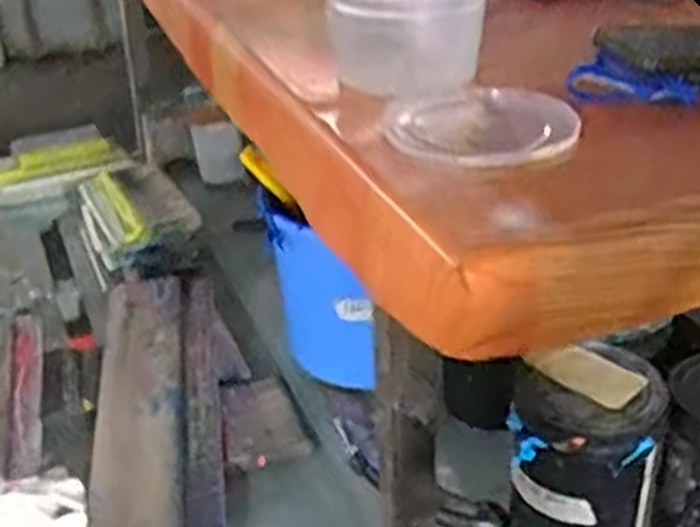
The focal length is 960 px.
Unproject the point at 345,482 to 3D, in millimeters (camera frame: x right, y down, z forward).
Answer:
(-4, 203, 894)

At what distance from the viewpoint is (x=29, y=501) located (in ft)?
2.838

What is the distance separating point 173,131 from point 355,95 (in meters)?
0.997

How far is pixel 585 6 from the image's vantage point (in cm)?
89.1

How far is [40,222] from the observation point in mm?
1506

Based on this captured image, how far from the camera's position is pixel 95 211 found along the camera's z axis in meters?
1.308

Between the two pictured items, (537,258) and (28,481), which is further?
(28,481)

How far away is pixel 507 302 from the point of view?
443 mm

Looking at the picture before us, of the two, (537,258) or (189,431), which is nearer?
(537,258)

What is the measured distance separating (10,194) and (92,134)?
0.206 m

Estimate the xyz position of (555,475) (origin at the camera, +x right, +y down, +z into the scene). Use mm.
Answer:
(154, 159, 723)

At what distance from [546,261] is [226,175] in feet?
3.453

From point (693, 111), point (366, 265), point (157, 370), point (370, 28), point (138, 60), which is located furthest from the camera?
point (138, 60)

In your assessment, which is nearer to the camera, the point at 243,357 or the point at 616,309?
the point at 616,309

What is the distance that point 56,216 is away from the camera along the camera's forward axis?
4.914 ft

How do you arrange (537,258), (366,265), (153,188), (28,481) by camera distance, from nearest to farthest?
(537,258)
(366,265)
(28,481)
(153,188)

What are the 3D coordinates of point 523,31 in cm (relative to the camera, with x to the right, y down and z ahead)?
(14.5, -19.5, 81.3)

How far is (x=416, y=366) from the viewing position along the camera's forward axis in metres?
0.574

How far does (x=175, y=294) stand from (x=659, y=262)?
79.2 centimetres

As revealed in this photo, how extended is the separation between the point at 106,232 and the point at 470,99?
73.6 centimetres

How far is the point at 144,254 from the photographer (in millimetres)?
1301

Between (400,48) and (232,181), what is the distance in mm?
804

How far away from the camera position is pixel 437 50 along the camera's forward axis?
67.9 cm
